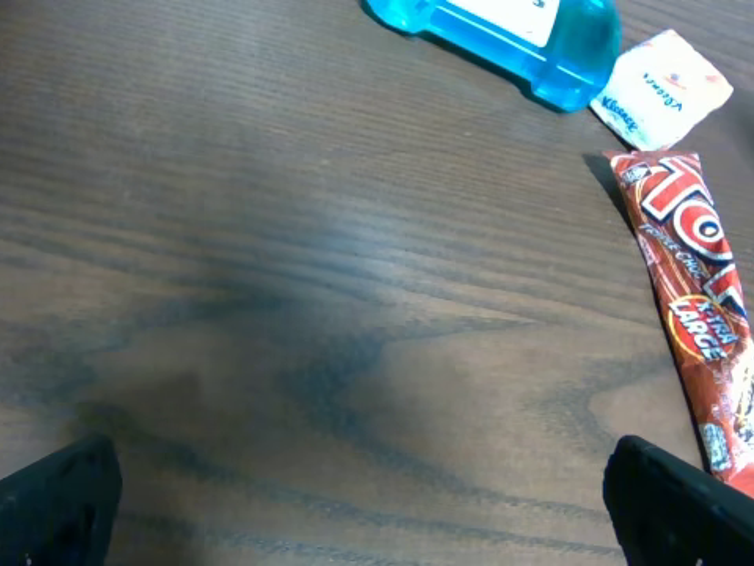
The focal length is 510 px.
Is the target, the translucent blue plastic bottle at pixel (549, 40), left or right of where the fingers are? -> right
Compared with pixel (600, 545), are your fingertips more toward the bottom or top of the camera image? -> top
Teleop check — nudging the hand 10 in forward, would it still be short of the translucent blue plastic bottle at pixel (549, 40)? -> no
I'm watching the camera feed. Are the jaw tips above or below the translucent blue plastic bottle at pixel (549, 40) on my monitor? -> below
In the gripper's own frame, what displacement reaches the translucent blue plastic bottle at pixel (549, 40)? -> right: 3.8 in / up: 2.8 in / forward: 8.4 in
